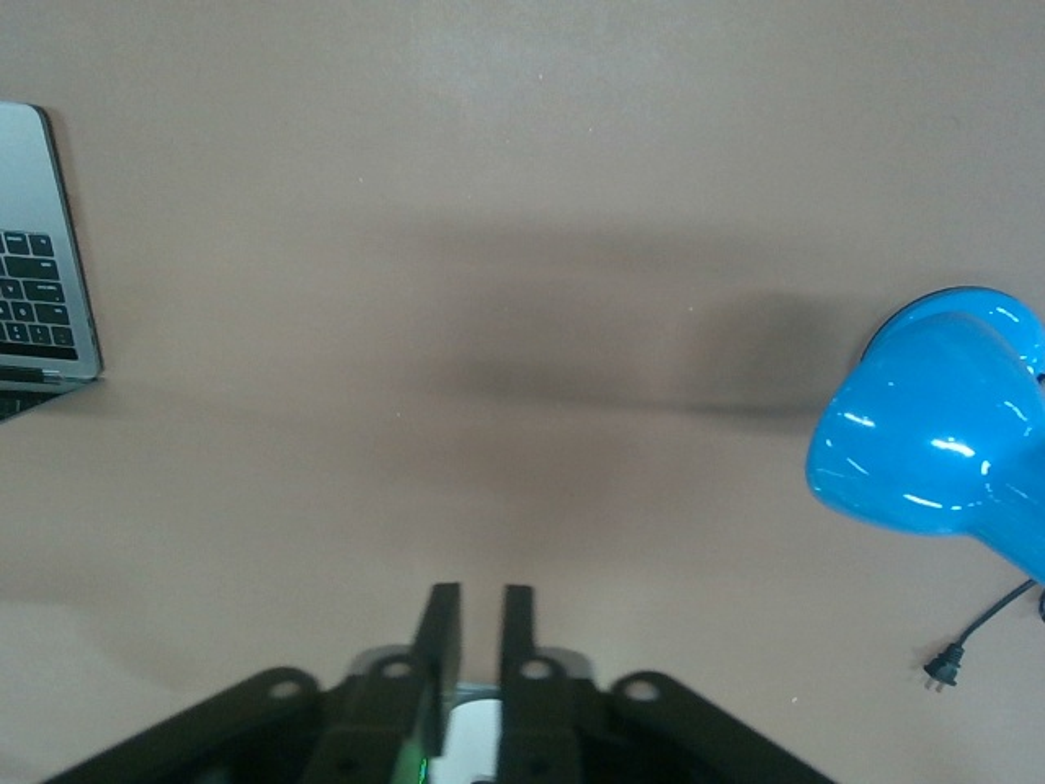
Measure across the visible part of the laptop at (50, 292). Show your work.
Physical span ~ 21.8 cm
Edge pixels: (50, 126), (50, 399)
Span in pixels = 399 - 126 = 273 px
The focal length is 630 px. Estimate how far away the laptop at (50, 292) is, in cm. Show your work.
Depth = focal length * physical span / span in pixels = 630 * 21.8 / 273 = 50.3 cm
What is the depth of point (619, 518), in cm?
57.1
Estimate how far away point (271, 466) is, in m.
0.563
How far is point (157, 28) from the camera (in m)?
0.426
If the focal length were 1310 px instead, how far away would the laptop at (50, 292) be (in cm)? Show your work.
Depth = focal length * physical span / span in pixels = 1310 * 21.8 / 273 = 104.6 cm
